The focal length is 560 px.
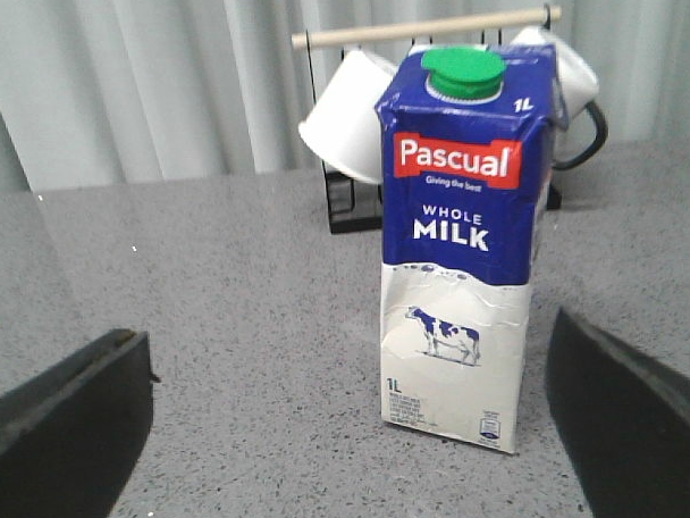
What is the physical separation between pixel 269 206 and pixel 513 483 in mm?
395

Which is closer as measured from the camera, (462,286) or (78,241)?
(462,286)

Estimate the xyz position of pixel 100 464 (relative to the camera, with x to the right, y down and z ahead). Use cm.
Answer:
(-3.5, 2.9, 8.1)

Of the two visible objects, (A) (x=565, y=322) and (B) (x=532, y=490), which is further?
(B) (x=532, y=490)

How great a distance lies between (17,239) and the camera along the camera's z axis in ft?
1.947

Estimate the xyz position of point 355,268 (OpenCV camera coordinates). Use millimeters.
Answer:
(9, 8, 480)

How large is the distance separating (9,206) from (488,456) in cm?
62.6

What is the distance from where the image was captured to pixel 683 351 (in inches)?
14.19

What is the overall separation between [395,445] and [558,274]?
21.1cm

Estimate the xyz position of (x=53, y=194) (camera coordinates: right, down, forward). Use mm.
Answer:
(-359, -80, 692)

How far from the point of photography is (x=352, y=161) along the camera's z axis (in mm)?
465

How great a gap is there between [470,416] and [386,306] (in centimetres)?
7.5

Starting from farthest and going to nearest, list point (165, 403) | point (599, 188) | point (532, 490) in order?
point (599, 188) > point (165, 403) > point (532, 490)

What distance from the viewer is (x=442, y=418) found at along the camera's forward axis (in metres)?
0.307

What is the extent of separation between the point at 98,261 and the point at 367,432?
338 millimetres

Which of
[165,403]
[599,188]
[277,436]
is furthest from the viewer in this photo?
[599,188]

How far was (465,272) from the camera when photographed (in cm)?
25.7

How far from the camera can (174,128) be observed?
66.7 centimetres

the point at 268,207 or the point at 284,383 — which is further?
the point at 268,207

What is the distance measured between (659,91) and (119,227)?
63.3 cm

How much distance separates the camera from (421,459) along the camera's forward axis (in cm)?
31.0

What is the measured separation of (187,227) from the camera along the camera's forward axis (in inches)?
22.79

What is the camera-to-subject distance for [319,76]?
0.616 m
